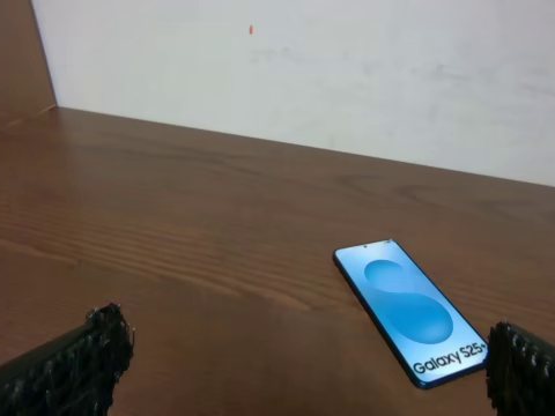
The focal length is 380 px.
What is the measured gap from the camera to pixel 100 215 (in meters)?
0.417

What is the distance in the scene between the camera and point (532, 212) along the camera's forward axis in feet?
1.593

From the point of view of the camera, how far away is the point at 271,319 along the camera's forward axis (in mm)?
308

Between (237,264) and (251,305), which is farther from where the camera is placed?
(237,264)

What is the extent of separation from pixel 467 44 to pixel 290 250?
374 millimetres

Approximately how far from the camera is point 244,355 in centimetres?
27.8

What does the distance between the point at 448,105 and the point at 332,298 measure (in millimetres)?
367

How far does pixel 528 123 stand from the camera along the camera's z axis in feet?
1.696

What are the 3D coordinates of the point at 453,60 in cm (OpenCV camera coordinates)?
(24.5, -20.5, 50.1)

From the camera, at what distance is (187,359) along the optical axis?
0.896 feet

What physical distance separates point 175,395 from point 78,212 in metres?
0.254

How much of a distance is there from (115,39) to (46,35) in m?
0.117

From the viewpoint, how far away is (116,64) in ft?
2.041

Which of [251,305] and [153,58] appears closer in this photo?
[251,305]

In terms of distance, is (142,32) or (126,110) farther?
(126,110)

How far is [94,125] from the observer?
0.629 metres

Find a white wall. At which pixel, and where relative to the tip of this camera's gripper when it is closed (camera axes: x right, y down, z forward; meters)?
(398, 69), offset (0.167, -0.232, 0.430)

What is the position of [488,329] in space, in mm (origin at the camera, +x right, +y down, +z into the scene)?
(182, 105, 308)
